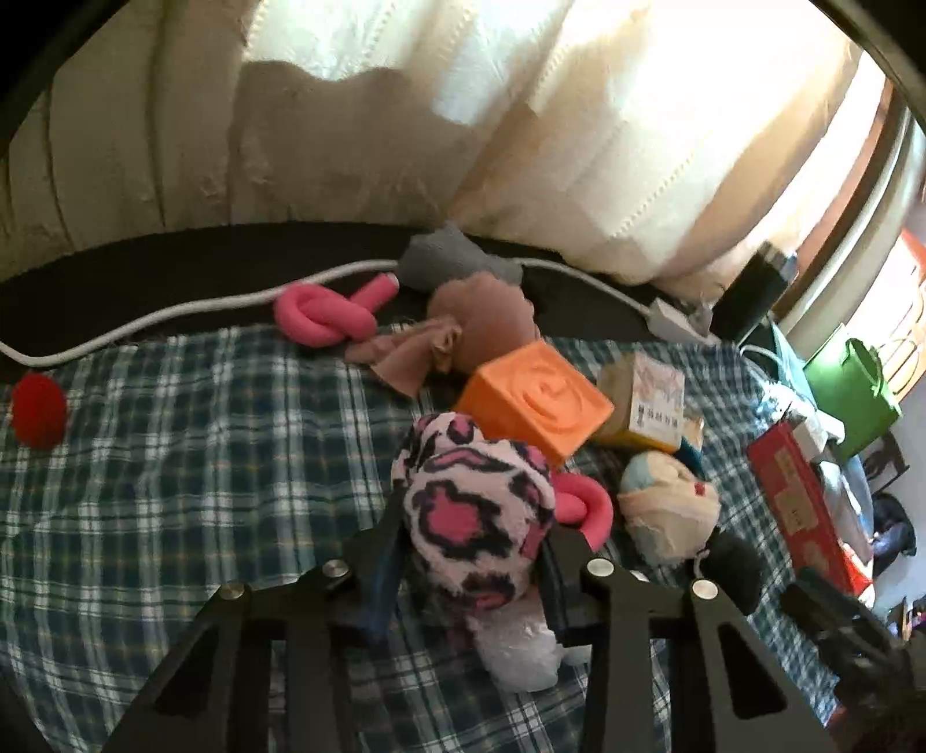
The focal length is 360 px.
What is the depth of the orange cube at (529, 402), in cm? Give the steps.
Actual size ≈ 5.4 cm
Opposite edges: (486, 362), (579, 448)
Size in pixels = sqrt((579 - 486)^2 + (448 - 362)^2) = 127 px
Depth = focal length * actual size / size in pixels = 360 * 5.4 / 127 = 15.3 cm
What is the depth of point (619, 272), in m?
0.382
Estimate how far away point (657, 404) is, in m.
0.192
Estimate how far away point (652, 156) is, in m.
0.226
